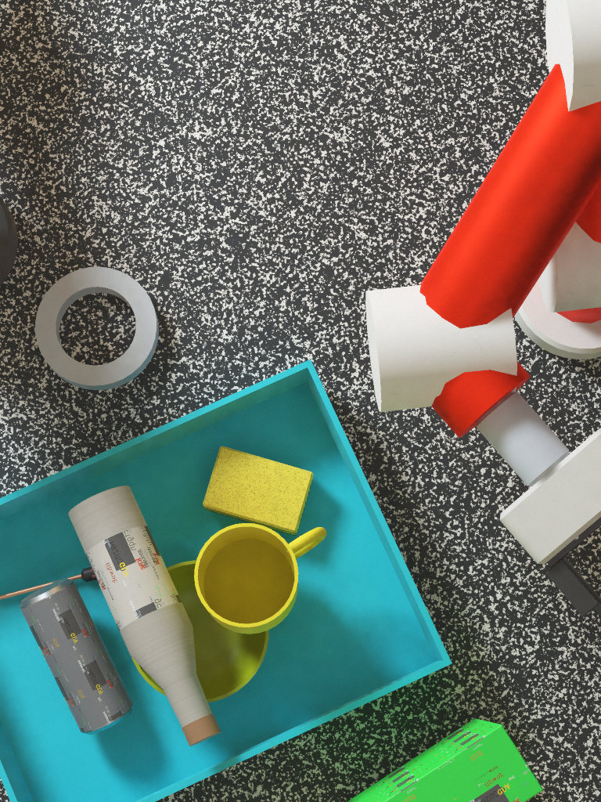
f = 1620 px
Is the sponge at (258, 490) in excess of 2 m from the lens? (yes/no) no
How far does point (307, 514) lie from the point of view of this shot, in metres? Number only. 1.52
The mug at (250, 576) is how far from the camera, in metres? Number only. 1.46
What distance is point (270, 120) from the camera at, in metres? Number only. 1.59
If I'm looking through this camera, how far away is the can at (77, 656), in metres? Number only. 1.43
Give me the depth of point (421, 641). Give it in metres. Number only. 1.50
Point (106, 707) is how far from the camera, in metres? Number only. 1.44
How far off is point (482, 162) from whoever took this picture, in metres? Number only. 1.58
